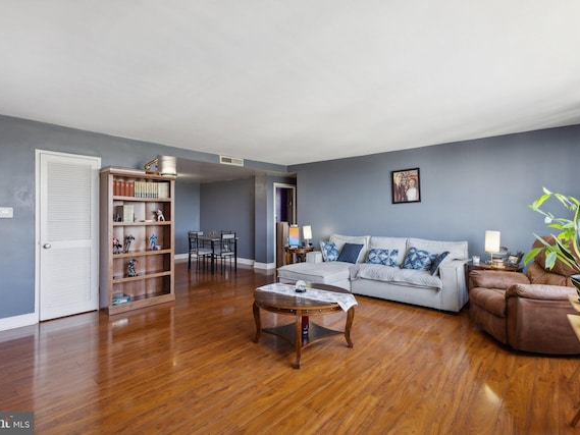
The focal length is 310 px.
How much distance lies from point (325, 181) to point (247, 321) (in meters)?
3.68

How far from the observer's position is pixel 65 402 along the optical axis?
2.10 m

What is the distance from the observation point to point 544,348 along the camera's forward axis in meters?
2.78

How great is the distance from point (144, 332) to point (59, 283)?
149 centimetres

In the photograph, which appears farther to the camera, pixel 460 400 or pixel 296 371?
pixel 296 371

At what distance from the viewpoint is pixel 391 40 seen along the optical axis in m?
2.08

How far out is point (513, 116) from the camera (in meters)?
3.68

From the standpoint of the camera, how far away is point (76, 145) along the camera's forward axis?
13.3 ft

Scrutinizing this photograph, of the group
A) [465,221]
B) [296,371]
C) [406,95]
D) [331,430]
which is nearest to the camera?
[331,430]

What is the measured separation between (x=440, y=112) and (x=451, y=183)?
1.83 meters

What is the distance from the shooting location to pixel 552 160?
13.7ft

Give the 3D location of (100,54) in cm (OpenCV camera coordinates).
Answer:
(-138, -119, 222)

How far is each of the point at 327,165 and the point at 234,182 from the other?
9.71 ft

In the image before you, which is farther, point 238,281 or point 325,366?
point 238,281

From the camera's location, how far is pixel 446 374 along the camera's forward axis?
8.15 feet

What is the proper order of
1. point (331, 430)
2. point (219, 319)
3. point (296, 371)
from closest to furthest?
1. point (331, 430)
2. point (296, 371)
3. point (219, 319)

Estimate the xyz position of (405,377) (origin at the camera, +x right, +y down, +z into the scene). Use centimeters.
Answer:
(92, 128, 245)

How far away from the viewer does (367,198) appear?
590cm

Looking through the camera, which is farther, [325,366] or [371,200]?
[371,200]

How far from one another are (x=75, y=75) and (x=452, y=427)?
12.4ft

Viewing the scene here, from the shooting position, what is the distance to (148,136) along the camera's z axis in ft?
14.6

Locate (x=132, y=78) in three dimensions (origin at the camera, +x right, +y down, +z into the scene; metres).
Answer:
(-1.36, -1.19, 2.62)

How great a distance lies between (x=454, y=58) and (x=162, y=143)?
416 cm
